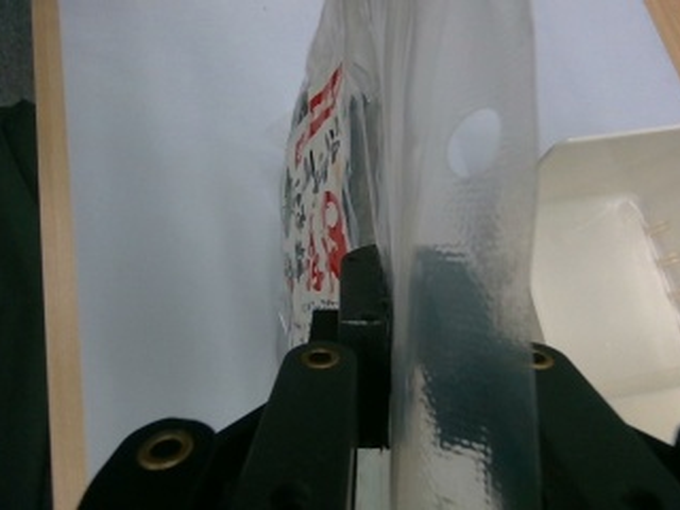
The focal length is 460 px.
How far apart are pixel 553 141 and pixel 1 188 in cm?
45.0

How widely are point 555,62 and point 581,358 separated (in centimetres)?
24.6

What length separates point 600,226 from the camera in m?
0.336

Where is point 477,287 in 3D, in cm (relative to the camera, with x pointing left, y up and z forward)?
(-1.9, -0.4, 6.2)

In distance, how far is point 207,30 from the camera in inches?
14.55

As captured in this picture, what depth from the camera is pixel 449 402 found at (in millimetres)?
63

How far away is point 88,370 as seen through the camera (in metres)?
0.289

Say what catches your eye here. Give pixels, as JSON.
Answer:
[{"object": "film", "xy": [398, 287]}]

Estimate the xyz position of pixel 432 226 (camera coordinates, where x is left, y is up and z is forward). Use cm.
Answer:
(-1.4, 0.4, 6.8)

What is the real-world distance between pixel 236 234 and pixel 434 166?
26.7 centimetres

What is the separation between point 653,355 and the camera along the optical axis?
1.016 ft

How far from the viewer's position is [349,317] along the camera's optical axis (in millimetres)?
87

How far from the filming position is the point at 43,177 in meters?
0.327

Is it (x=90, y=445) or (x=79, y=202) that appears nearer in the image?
(x=90, y=445)

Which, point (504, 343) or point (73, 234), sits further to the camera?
point (73, 234)

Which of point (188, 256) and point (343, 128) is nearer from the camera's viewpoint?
point (343, 128)

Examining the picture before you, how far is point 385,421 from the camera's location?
0.085 metres

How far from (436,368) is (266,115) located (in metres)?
0.317
